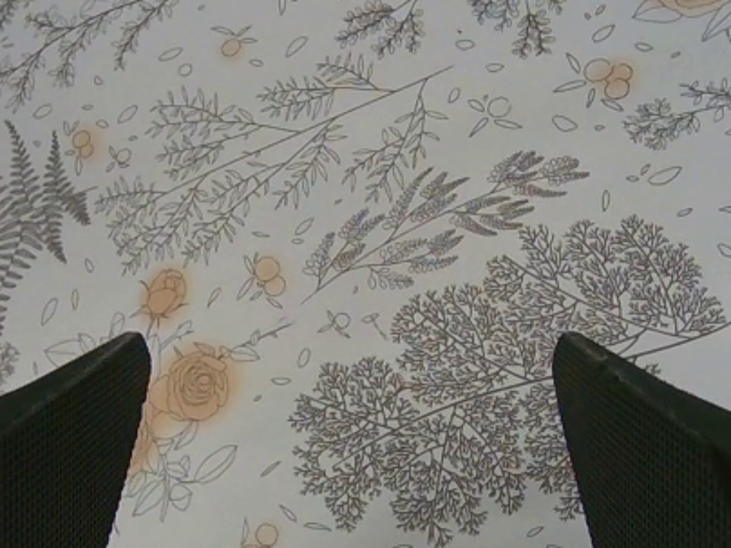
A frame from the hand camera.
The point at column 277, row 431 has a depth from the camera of 26.2 centimetres.
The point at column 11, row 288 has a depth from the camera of 30.4 centimetres.
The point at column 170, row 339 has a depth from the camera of 28.0 centimetres.
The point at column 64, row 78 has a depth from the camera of 31.5 centimetres.
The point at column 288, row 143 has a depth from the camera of 28.0 centimetres.
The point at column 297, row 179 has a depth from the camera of 27.6 centimetres.
